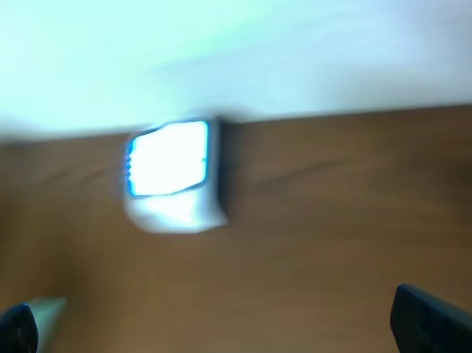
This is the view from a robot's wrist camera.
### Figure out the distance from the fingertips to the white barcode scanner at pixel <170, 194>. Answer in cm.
32

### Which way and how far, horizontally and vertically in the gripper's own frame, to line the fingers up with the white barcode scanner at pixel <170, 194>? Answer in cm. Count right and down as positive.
(-4, 10)

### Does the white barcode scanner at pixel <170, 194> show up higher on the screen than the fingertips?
yes

